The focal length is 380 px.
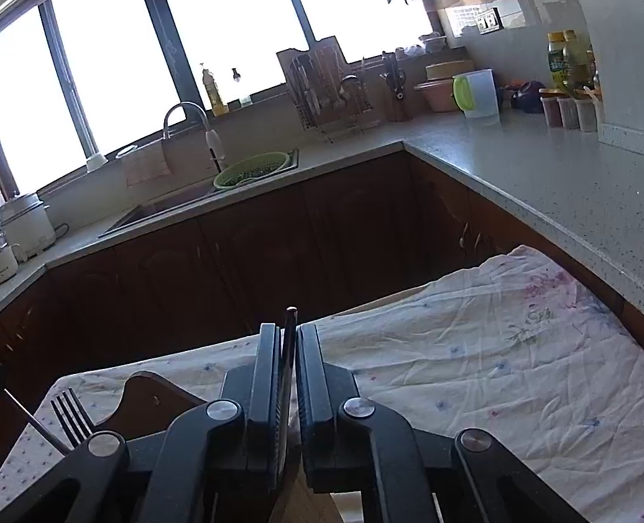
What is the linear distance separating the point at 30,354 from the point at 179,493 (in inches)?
56.49

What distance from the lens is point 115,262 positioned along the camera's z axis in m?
1.248

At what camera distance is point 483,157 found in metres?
0.740

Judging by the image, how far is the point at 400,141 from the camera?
3.724 feet

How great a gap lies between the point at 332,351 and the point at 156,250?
100.4 cm

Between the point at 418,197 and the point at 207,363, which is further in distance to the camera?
the point at 418,197

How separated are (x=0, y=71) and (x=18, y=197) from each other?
3.166ft

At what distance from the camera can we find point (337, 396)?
8.8 cm

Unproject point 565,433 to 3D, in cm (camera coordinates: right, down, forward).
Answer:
(20.0, 14.0, 24.1)

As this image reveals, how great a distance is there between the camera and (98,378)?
19.56 inches

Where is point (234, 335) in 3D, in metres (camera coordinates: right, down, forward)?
(-0.325, 0.279, 1.395)

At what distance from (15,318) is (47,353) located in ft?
0.630

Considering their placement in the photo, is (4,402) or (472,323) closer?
(472,323)

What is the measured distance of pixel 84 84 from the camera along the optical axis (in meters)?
1.619

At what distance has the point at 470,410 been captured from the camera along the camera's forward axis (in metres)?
0.303

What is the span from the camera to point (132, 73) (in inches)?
64.18

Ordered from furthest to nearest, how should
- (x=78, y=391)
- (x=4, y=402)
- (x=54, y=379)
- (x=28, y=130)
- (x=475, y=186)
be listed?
(x=28, y=130)
(x=54, y=379)
(x=4, y=402)
(x=475, y=186)
(x=78, y=391)
